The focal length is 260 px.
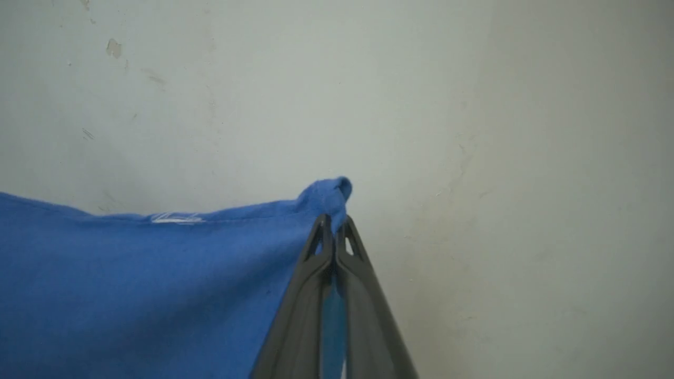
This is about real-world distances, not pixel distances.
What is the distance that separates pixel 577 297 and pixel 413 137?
0.277 m

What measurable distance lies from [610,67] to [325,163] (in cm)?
28.0

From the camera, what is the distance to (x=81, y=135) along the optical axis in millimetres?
288

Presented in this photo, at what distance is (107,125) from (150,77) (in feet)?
0.255

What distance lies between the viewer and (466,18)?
21.6cm

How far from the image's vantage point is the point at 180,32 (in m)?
0.248

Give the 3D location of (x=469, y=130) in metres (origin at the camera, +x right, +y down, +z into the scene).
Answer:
(0.125, -0.053, 0.239)

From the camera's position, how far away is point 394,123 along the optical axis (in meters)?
0.246

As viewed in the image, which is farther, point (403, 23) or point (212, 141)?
point (212, 141)

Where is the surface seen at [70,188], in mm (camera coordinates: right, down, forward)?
(-326, 0, 306)

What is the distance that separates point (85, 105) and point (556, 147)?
0.491m

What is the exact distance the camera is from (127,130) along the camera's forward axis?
0.923ft

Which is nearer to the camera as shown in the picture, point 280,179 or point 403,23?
point 403,23

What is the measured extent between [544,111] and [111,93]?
0.437m

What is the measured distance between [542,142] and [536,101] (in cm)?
3.9

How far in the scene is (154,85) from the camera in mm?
269

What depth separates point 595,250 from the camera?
0.879ft

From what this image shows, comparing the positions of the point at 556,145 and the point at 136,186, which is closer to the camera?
the point at 556,145

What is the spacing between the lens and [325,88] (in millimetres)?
248

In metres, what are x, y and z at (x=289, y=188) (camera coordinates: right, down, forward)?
(-0.049, 0.001, 0.279)

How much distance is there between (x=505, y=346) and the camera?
0.324 metres
